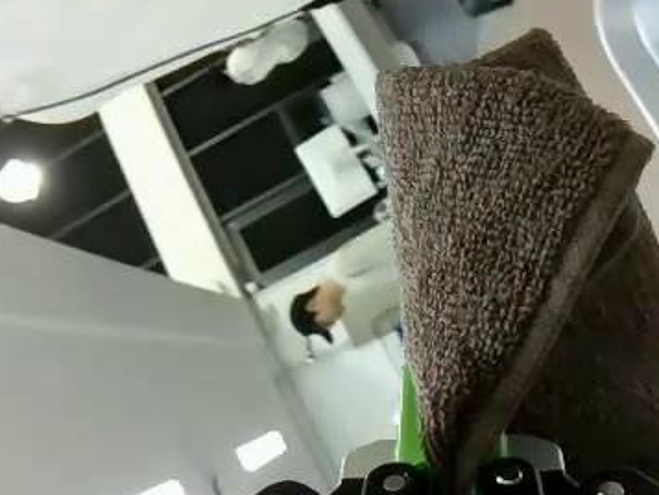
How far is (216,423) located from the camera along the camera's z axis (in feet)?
13.93

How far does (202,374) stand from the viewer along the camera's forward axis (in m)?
4.46

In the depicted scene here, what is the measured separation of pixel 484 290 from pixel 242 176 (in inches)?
232.38

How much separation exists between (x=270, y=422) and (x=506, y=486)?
525.1cm

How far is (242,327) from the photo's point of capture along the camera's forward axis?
5807 millimetres

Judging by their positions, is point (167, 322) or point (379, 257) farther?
point (167, 322)

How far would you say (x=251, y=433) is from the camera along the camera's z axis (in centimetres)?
469.1

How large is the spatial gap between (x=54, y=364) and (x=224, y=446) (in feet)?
5.21

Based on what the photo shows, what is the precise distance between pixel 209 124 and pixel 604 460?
600.8 cm

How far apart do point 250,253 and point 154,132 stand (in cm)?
137.6

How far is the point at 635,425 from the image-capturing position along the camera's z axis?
5.24 inches

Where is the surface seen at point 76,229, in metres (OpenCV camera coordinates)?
(-2.238, -0.138, 5.683)

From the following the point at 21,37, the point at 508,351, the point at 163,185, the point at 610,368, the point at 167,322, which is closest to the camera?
the point at 508,351

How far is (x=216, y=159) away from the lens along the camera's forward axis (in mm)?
5927

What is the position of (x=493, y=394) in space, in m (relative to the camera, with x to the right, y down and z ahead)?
(0.028, 0.026, 0.113)

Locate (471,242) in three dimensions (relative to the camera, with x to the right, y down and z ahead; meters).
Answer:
(0.026, -0.001, 0.120)

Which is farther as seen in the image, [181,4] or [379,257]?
[379,257]

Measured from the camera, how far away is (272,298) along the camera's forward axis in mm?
5952

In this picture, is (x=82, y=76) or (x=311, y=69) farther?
(x=311, y=69)

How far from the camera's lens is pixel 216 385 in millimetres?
4588

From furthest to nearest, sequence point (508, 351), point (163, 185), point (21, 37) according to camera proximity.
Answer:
point (163, 185)
point (21, 37)
point (508, 351)

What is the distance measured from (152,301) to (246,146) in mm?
2090

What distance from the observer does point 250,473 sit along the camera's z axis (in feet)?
14.02
